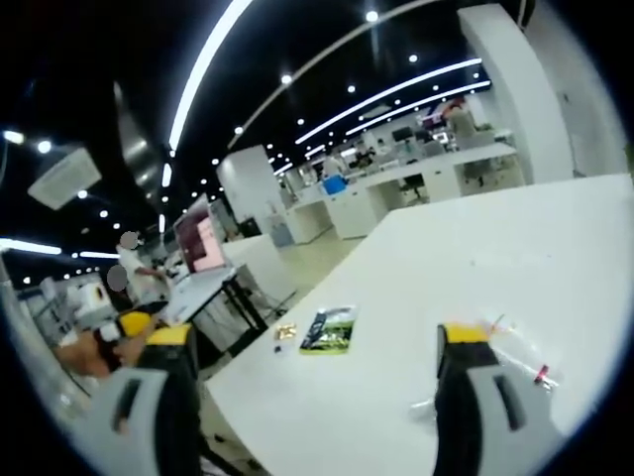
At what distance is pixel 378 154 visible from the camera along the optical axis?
17.528 feet

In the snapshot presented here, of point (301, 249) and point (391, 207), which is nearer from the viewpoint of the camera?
point (391, 207)

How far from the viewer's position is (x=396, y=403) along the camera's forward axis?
0.22 m

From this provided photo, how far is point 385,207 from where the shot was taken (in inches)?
114.04

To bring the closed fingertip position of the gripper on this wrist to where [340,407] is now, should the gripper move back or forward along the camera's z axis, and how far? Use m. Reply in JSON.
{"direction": "forward", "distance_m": 0.123}

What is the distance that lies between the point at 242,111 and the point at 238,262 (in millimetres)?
2774

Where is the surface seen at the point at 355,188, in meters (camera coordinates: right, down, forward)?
(0.524, -0.663, 2.801)

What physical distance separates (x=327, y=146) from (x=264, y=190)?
86.65 inches

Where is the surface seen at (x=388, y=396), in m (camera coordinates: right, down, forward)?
(0.111, 0.248, 0.237)

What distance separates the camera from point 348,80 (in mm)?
3192

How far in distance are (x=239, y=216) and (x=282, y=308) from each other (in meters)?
3.43

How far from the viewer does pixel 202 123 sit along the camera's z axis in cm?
274.6

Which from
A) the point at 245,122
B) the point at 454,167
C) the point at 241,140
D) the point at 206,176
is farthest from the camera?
the point at 206,176

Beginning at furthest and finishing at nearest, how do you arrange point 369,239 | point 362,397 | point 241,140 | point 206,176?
1. point 206,176
2. point 241,140
3. point 369,239
4. point 362,397

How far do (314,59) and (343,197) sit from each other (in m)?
2.08

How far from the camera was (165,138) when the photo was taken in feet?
7.61

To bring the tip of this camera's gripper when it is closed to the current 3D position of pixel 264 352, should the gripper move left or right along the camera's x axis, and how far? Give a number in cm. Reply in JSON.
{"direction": "left", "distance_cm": 14.7}

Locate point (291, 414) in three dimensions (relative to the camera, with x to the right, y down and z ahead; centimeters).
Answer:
(-4.5, 31.1, 26.2)

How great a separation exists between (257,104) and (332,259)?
2.91 meters

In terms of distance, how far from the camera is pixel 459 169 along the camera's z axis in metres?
2.00

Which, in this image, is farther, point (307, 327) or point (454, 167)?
point (454, 167)

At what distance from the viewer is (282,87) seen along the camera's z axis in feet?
8.54

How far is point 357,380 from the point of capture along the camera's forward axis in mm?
293

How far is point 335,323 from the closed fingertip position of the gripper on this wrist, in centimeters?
37.5

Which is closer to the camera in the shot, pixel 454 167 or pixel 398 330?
pixel 398 330

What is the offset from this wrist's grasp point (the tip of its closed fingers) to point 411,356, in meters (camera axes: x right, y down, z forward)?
(0.152, 0.153, 0.162)

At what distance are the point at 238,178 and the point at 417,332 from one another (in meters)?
4.68
